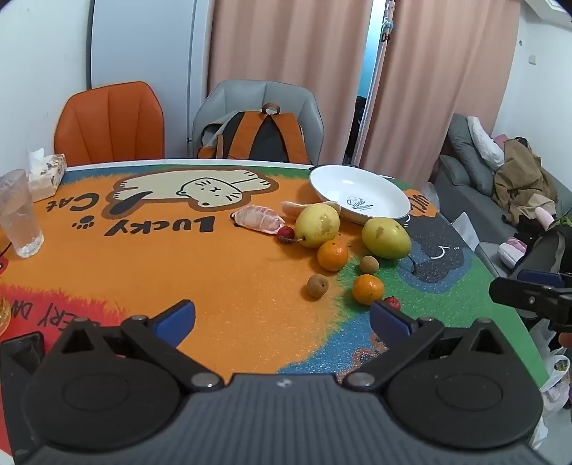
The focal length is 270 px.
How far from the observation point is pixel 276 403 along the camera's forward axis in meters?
0.052

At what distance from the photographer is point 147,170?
52.6cm

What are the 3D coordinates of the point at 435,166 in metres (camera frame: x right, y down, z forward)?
(1.276, -0.613, 1.928)

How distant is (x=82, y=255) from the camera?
30.8cm

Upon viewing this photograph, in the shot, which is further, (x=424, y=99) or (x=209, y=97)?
(x=424, y=99)

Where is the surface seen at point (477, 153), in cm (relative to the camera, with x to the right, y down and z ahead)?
(155.1, -68.3, 163.9)

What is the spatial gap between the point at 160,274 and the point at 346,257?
247 millimetres

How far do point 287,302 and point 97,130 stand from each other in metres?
1.040

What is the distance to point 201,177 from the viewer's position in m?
0.522

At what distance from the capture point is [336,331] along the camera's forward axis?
28.7 cm

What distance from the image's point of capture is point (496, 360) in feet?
0.177

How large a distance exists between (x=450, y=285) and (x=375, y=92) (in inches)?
60.49

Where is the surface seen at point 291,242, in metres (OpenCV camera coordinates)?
(0.011, 0.005, 0.400)

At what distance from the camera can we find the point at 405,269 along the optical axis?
15.30 inches

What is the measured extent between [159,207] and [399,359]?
442mm

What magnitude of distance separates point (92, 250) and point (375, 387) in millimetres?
405

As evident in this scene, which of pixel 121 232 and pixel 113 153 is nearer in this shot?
pixel 121 232

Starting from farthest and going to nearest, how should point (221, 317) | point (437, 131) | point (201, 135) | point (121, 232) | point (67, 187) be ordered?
point (437, 131), point (201, 135), point (67, 187), point (121, 232), point (221, 317)

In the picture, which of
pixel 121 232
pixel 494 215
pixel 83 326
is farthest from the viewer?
pixel 494 215

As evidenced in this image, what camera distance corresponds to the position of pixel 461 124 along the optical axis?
1687 millimetres

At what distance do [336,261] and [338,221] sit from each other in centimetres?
6.4

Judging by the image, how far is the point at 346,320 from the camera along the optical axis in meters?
0.301

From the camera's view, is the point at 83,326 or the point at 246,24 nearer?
the point at 83,326
